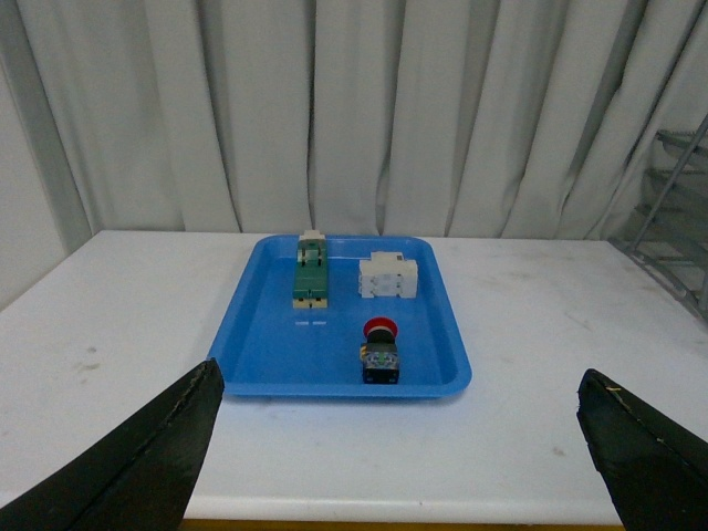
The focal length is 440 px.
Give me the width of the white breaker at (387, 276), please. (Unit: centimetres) 7.5 centimetres
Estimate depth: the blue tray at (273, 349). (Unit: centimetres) 50.2 centimetres
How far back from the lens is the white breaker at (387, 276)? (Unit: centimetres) 57.7 centimetres
